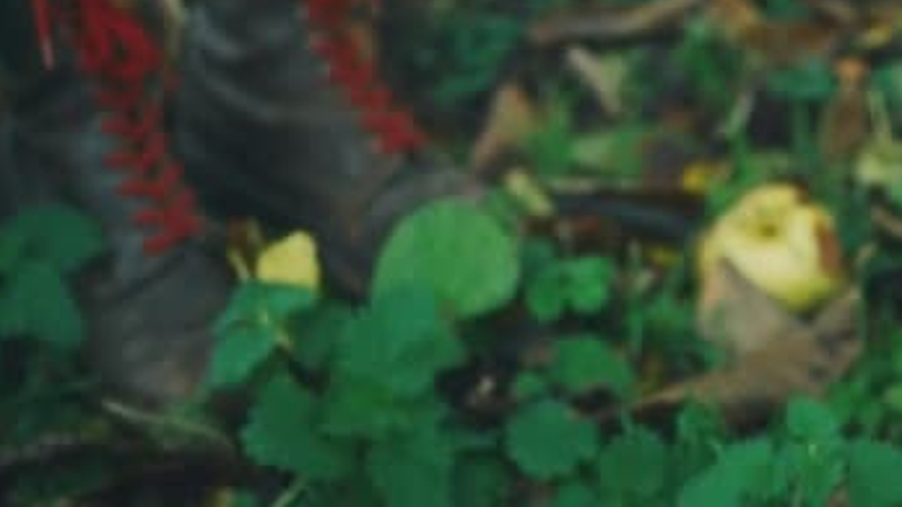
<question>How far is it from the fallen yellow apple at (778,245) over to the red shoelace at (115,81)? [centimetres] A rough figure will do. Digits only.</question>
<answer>35</answer>
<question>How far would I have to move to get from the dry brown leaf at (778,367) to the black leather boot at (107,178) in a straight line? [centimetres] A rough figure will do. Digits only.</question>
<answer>35</answer>
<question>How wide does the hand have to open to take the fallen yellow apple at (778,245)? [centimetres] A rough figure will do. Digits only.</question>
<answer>7</answer>
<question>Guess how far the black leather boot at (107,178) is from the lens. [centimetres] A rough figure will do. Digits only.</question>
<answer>114</answer>
